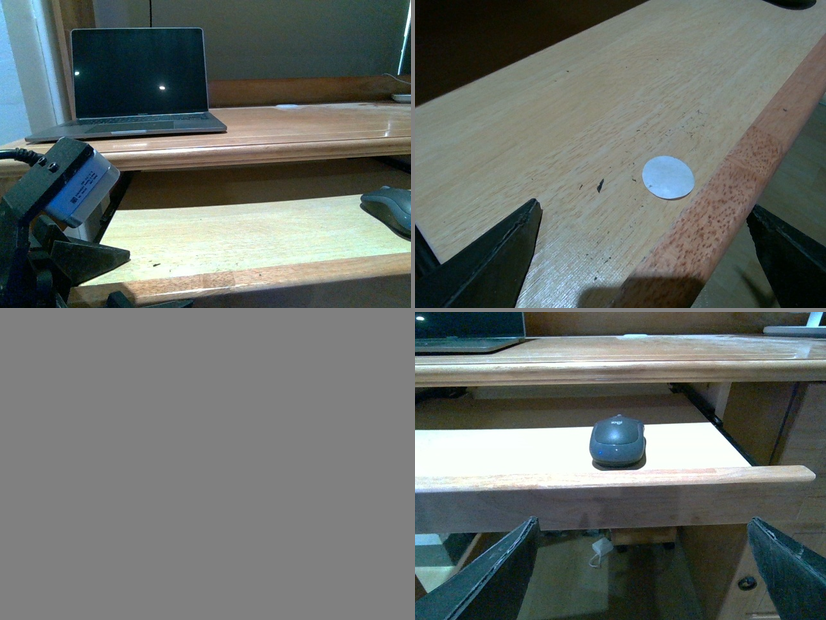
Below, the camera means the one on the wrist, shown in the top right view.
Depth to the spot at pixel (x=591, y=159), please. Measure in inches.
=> 4.9
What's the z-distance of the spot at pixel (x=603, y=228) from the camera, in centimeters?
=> 10.3
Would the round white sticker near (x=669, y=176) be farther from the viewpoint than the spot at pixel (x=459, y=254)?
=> yep
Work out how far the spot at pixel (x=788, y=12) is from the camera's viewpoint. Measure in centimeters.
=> 24.6
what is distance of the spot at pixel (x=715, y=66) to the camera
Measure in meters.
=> 0.181
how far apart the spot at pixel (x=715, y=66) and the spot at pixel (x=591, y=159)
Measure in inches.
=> 4.7
